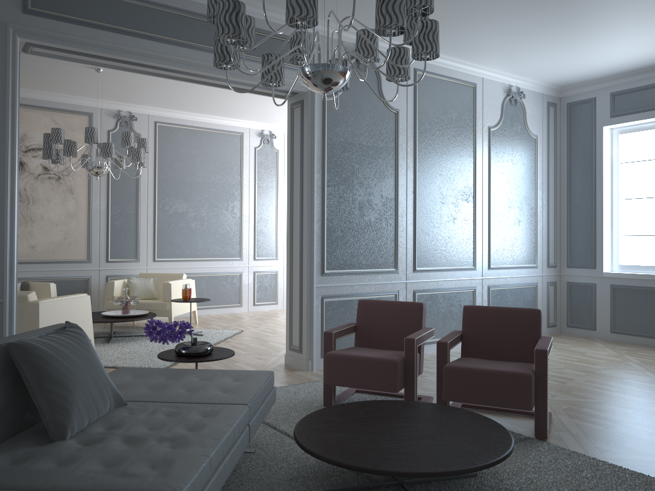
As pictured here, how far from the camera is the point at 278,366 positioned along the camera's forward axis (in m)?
4.58

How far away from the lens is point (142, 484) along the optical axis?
58.1 inches

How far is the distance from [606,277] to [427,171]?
239 cm

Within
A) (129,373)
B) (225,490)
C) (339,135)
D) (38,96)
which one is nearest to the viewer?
(225,490)

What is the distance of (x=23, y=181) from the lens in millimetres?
6528

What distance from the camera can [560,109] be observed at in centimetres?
642

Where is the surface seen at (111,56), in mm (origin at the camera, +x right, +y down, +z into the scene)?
(-1379, -1145, 3624)

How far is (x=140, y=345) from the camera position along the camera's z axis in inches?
213

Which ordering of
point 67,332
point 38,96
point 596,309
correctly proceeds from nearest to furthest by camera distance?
point 67,332, point 596,309, point 38,96

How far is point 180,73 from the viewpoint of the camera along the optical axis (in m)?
3.94

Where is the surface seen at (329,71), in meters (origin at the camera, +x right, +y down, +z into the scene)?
(0.01, -0.68, 2.36)

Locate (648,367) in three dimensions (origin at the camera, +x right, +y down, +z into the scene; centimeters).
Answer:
(261, 108, 461)

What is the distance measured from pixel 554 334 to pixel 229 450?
5196mm

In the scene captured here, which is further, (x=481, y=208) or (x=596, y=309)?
(x=596, y=309)

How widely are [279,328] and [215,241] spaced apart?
1.90 metres

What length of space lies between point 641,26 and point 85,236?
619 centimetres

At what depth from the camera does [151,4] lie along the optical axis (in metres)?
3.72

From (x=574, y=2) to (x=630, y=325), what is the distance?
3.35 m

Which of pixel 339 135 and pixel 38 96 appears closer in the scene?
pixel 339 135

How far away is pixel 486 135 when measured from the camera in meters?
5.68

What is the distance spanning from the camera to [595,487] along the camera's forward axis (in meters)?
2.31

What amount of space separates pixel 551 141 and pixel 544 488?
189 inches

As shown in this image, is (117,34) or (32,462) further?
(117,34)
